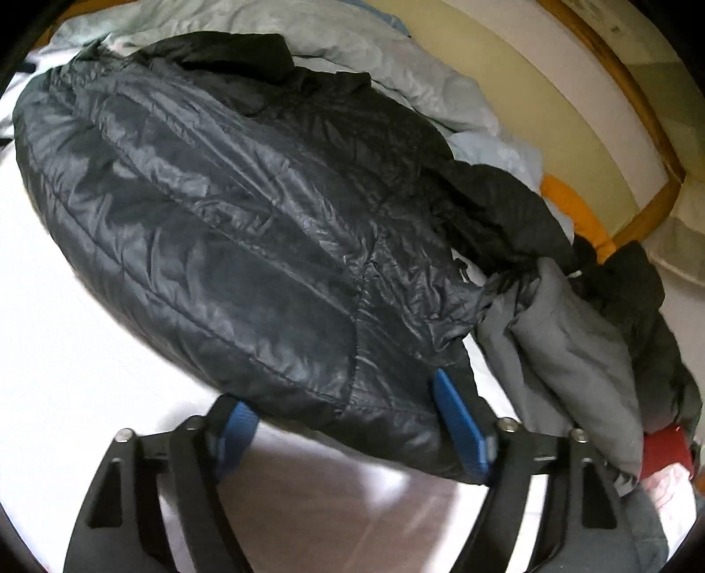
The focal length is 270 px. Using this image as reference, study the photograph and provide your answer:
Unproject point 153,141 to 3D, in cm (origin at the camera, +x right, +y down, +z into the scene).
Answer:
(-11.0, -8.6, 10.1)

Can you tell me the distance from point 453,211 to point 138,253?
0.34 metres

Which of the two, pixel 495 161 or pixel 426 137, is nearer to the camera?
pixel 426 137

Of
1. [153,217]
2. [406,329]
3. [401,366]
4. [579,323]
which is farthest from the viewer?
[579,323]

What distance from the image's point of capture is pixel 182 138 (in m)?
0.12

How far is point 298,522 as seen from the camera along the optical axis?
0.08 m

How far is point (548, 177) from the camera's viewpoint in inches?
26.92

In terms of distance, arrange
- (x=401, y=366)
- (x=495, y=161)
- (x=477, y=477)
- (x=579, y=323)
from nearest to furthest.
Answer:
(x=477, y=477), (x=401, y=366), (x=579, y=323), (x=495, y=161)

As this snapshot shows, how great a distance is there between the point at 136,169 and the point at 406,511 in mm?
219

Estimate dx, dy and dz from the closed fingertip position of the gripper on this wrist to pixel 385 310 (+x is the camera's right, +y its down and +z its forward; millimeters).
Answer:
(18, -29, 27)

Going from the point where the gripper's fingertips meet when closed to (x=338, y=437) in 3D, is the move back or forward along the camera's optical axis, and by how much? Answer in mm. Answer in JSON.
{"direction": "back", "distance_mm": 36}

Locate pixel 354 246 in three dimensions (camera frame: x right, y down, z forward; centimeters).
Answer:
(0.1, -3.2, 17.1)

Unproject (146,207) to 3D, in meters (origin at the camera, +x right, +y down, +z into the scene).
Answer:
(-0.084, -0.036, 0.083)

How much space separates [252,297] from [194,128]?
13.2 centimetres

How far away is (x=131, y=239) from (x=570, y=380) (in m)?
0.30

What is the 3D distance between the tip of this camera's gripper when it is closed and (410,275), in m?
0.09

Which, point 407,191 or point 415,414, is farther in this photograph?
point 407,191

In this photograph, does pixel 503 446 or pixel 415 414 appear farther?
pixel 415 414

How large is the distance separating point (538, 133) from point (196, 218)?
43.19 inches

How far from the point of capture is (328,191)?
0.17 metres

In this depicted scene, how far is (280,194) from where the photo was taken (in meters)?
0.15

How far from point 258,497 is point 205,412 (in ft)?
0.13

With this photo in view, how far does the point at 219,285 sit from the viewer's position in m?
0.09

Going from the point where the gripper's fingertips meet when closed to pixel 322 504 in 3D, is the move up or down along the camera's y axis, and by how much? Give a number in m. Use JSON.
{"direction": "down", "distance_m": 0.052}

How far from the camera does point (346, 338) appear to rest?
0.11 metres

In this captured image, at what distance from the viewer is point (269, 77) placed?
0.32 meters

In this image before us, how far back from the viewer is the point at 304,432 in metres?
0.11
